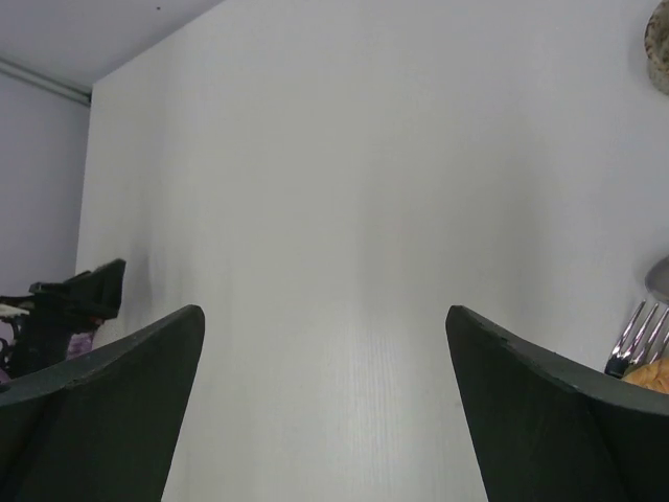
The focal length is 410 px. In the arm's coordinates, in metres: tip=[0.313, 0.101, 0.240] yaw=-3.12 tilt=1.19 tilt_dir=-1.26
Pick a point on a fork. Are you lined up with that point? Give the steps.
Fork: at (638, 352)
Spot straight below the gripper: (487, 329)
Gap right in the picture ~ 0.097 m
Gap up in the picture ~ -0.018 m
Picture right, in the arm's axes = (cos(yaw), sin(yaw)) = (cos(-3.12), sin(-3.12)) = (-1.000, -0.022)
Picture up, in the arm's axes = (-sin(yaw), cos(yaw)) = (0.022, -1.000)
Move = gap right * picture right + gap up * picture up = 0.097 * (-1.000, -0.022) + (-0.018) * (0.022, -1.000) = (-0.097, 0.016) m
Goal = tip + move = (0.313, 0.101) + (-0.097, 0.016) = (0.216, 0.117) m
Length of the move = sqrt((-0.097)**2 + 0.016**2) = 0.098 m
Lined up (within 0.02 m)? 0.098 >= 0.02, so no
